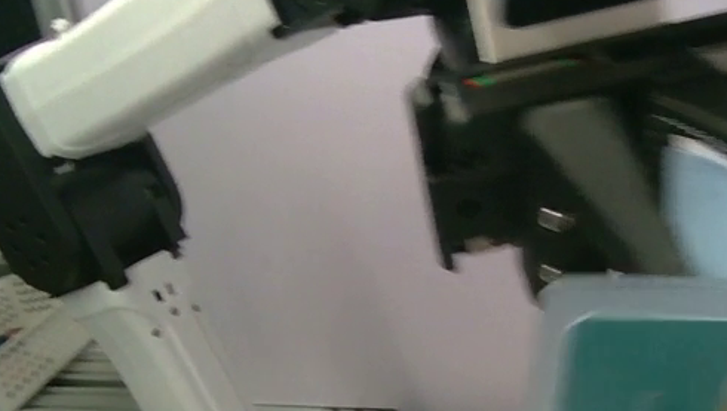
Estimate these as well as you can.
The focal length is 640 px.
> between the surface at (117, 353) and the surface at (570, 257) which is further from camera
The surface at (117, 353).
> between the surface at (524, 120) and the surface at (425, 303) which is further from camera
The surface at (425, 303).
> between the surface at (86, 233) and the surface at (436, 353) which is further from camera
The surface at (436, 353).
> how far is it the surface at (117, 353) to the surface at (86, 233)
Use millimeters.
82 mm.
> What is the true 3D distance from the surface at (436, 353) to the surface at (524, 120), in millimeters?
607 mm.
